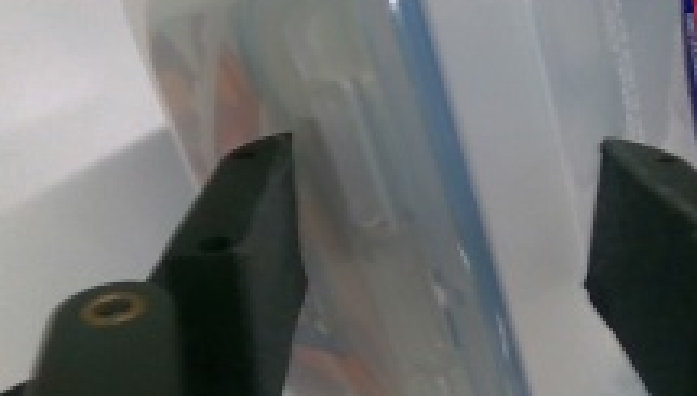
> point x=121, y=173 further from lens than point x=649, y=319
(Y/N)
Y.
> For this image, determine the depth of point x=679, y=280. A rough figure will do. Write numbers in words.
Eight centimetres.
> Figure out whether point x=118, y=332 or point x=478, y=293 is nearer the camera.
Point x=118, y=332.
> Roughly how far is point x=118, y=332 from point x=649, y=319 in the actual scene? A rough figure will do. Write numbers in words.
Six centimetres.
> What is the depth value of point x=124, y=163? A rough figure will do. Write numbers in words.
Seventeen centimetres.
> What's the length of the vector from point x=121, y=173 to point x=478, y=293? A rough figure will do. Write numbers in words.
Ten centimetres.
> How far off is point x=141, y=176 from whoever took this picture? A rough figure will do. Write numbers in words.
Seventeen centimetres.
